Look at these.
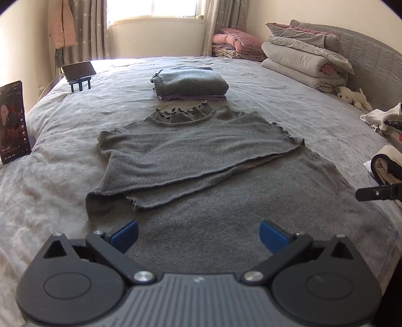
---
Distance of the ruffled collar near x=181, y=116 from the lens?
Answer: 0.360 m
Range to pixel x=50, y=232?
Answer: 0.150 m
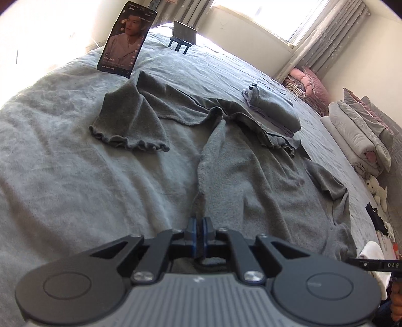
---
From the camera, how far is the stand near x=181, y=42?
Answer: 0.593 m
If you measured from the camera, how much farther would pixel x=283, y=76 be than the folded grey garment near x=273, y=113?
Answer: 1.622 m
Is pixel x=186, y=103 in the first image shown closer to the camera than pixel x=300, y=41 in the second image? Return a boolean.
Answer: True
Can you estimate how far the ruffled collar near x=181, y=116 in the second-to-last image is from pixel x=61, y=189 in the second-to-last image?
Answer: 0.256 m
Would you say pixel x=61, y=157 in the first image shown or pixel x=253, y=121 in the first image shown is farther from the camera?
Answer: Pixel x=253, y=121 in the first image shown
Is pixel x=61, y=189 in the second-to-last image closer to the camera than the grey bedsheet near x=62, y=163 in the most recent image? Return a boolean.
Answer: False
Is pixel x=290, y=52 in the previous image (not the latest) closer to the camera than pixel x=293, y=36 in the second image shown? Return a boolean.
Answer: True
